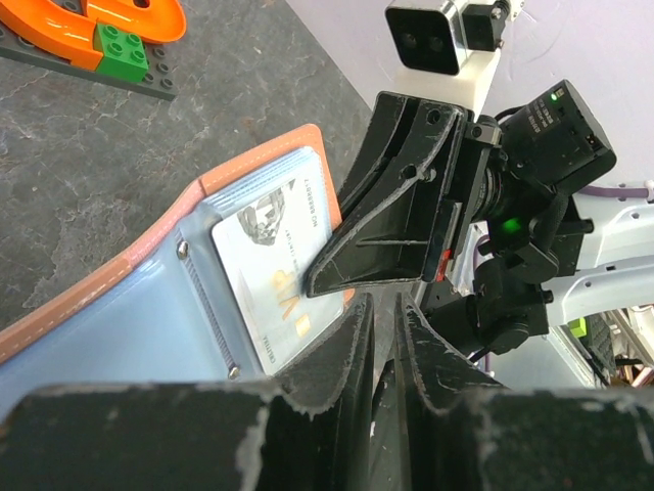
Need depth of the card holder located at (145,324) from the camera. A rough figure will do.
Approx. 140 millimeters
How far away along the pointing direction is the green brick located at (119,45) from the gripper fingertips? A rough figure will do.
Approx. 244 millimeters
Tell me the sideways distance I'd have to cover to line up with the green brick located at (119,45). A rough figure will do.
198 millimeters left
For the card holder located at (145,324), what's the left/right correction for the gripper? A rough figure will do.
76 millimeters left
